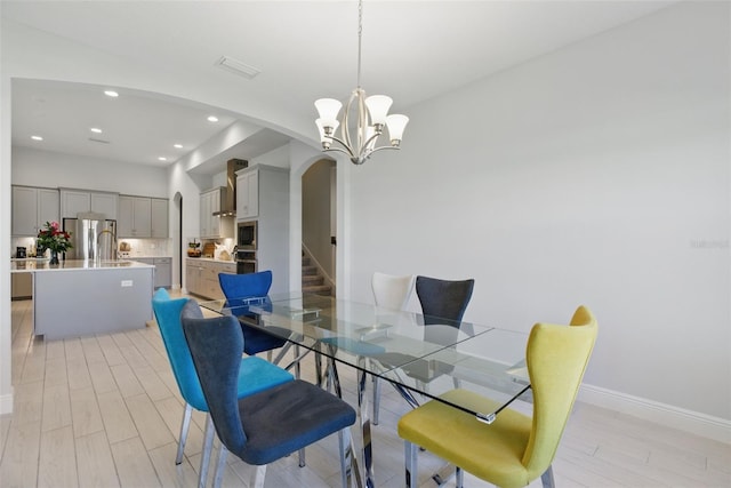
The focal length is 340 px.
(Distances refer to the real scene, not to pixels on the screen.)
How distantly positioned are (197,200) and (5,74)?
5.43 m

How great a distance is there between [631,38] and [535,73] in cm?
65

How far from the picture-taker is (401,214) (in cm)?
388

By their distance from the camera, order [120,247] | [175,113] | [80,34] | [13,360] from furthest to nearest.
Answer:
[120,247] > [175,113] > [13,360] > [80,34]

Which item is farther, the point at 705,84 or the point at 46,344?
the point at 46,344

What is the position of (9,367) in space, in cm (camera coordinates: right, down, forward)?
(-252, 87, 238)

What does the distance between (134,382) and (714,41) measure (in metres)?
4.87

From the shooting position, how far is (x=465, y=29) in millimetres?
2449

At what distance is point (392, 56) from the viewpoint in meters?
2.80

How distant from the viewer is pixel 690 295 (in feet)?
7.16

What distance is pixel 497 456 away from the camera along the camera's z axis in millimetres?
1152

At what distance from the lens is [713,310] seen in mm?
2111

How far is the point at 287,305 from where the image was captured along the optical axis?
2725 millimetres

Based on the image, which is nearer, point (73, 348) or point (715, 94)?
point (715, 94)

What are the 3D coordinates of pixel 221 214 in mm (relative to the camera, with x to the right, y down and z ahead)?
(-2851, -586, 6621)

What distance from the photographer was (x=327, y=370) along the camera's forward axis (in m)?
2.12

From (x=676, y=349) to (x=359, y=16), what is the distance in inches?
122

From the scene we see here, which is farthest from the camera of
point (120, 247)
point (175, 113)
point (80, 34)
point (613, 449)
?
point (120, 247)

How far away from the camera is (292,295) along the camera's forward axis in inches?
127

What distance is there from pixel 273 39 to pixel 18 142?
6.92 meters

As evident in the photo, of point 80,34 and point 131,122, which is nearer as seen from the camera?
point 80,34

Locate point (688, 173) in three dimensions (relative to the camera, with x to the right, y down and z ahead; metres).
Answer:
(2.10, -0.46, 2.18)

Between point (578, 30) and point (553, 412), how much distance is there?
2728 millimetres
